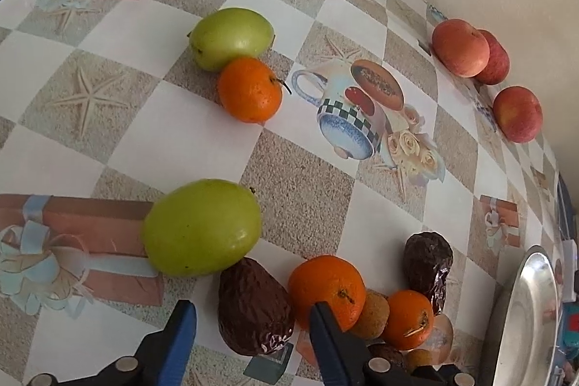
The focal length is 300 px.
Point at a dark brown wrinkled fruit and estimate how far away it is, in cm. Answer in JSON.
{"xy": [254, 306], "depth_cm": 11.4}
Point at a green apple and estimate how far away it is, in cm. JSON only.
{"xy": [226, 35], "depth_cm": 12.9}
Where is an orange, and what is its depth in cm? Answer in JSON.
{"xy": [248, 88], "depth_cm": 13.1}
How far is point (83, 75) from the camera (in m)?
0.135
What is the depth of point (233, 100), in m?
0.135
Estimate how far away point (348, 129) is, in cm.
18.0
